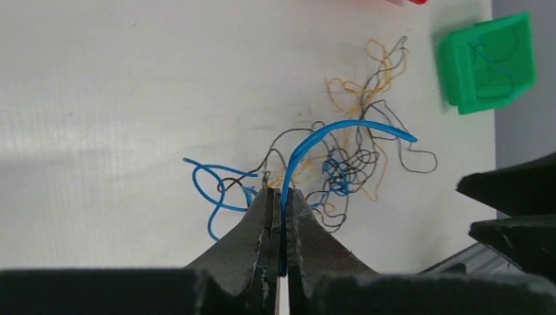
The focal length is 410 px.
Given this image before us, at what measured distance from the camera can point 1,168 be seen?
0.840 feet

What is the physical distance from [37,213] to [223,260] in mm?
238

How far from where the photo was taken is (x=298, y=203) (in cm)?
12.3

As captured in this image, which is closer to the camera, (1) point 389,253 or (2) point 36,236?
(2) point 36,236

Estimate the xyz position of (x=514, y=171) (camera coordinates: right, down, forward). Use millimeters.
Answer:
(201, 12, 340)

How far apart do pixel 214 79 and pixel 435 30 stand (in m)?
0.392

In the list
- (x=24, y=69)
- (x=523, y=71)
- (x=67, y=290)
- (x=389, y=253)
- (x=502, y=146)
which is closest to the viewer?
(x=67, y=290)

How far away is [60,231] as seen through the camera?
27.9 centimetres

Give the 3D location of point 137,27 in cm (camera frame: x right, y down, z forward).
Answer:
(-10.6, -9.7, 30.7)

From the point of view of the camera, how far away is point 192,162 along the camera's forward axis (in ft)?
1.119

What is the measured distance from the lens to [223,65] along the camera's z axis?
357 mm

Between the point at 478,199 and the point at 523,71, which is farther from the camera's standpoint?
the point at 523,71

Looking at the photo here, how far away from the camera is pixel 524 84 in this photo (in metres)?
0.621

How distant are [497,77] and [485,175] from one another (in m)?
0.402

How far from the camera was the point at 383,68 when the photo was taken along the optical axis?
0.510 meters

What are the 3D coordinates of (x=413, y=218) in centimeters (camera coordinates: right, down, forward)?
(18.8, 8.3, 56.4)

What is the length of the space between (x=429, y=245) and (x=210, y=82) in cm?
41.5

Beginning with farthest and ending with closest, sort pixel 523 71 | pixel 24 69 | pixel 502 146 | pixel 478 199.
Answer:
1. pixel 502 146
2. pixel 523 71
3. pixel 478 199
4. pixel 24 69

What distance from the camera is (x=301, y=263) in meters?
0.079

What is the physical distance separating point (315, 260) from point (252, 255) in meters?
0.013

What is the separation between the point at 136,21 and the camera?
0.306 meters

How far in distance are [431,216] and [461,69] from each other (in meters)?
0.215

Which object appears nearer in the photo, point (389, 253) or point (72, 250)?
point (72, 250)
